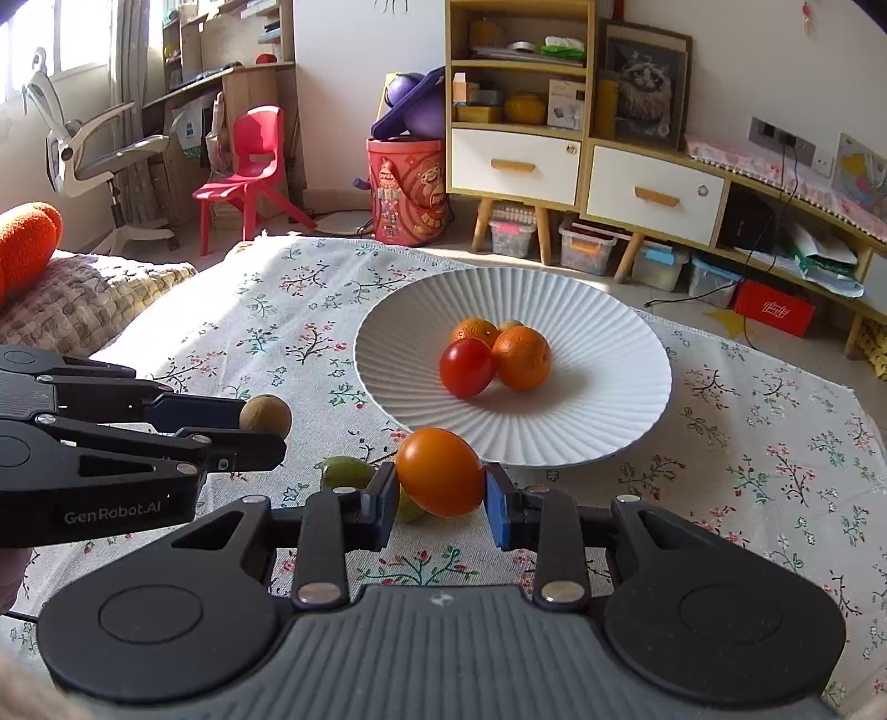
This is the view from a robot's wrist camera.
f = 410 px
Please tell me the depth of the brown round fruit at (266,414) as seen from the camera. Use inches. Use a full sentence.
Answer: The z-distance from the camera to the brown round fruit at (266,414) is 6.8 inches.
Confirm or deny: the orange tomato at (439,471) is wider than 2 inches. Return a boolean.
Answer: false
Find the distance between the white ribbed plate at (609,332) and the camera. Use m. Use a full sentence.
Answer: The range from the camera to the white ribbed plate at (609,332) is 0.289 metres.
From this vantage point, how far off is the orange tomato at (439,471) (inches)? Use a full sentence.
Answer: Seen from the camera, the orange tomato at (439,471) lies at a depth of 5.1 inches.
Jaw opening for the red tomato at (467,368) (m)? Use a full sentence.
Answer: The red tomato at (467,368) is roughly 0.036 metres across.
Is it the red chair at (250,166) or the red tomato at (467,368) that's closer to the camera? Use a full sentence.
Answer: In this photo, of the red chair at (250,166) and the red tomato at (467,368), the one closer to the camera is the red tomato.
